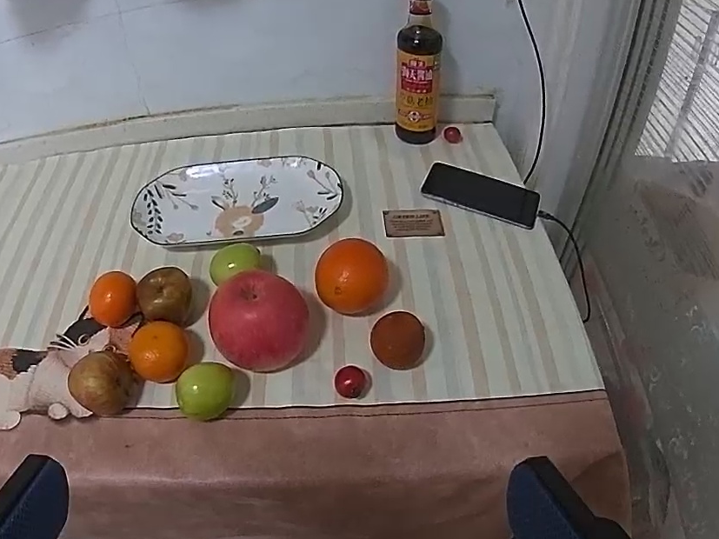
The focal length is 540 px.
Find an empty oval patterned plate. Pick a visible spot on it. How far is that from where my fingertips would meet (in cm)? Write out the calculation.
Where the fingertips would meet: pixel (287, 457), depth ≈ 12.9 cm
Empty oval patterned plate: pixel (238, 200), depth ≈ 70.8 cm
Forward = object depth - fingertip depth = 70.8 - 12.9 = 57.9 cm
Right of the fingertips ≈ -6.1 cm
Down from the fingertips ≈ -18.3 cm
Distance = √(forward² + right² + down²) = √(57.9² + (-6.1)² + (-18.3)²) = 61.0 cm
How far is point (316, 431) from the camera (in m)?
0.504
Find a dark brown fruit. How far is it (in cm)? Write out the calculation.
Pixel: (396, 339)
Opposite edges: (398, 311), (398, 369)
Size in pixels = 369 - 311 = 58 px
Physical size ≈ 5.8 cm
Depth = focal length · physical size / size in pixels = 540 · 5.8 / 58 = 54.0 cm
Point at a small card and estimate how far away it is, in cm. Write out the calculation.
Pixel: (412, 223)
Opposite edges: (384, 225), (442, 222)
Size in pixels = √((442 - 384)² + (225 - 222)²) = 58 px
Physical size ≈ 7.5 cm
Depth = focal length · physical size / size in pixels = 540 · 7.5 / 58 = 69.8 cm
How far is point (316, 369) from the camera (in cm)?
54.5
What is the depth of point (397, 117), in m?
0.744
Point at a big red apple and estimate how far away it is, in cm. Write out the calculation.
Pixel: (257, 319)
Opposite edges: (207, 321), (311, 321)
Size in pixels = 311 - 207 = 104 px
Physical size ≈ 10.3 cm
Depth = focal length · physical size / size in pixels = 540 · 10.3 / 104 = 53.5 cm
